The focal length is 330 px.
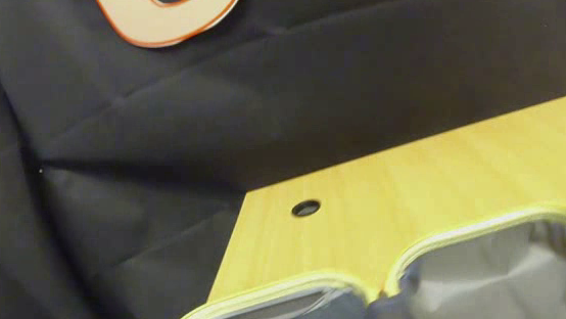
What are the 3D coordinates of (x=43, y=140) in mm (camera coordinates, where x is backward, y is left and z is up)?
(-636, 569, 71)

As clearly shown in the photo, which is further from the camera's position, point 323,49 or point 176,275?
point 176,275

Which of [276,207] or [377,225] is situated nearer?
[377,225]

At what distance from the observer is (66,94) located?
0.608 m

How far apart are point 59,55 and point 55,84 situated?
7.7cm

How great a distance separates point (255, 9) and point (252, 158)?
35.2cm

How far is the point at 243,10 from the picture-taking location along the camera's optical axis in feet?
1.777

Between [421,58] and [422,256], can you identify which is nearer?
[422,256]

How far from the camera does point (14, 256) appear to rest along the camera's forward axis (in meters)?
0.482

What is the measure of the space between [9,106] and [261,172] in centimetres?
64.8

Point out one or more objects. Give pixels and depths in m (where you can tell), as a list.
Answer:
- pale yellow suitcase (537, 313)
- wooden table (496, 170): 0.514 m

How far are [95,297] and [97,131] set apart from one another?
482 millimetres

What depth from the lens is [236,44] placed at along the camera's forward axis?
0.576m

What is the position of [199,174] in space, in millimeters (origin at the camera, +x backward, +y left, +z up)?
(-721, 187, -36)

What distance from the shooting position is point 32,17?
52.0 cm

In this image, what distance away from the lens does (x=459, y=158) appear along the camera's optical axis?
0.597m

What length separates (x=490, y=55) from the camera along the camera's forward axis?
56.7 cm

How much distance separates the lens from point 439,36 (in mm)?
558
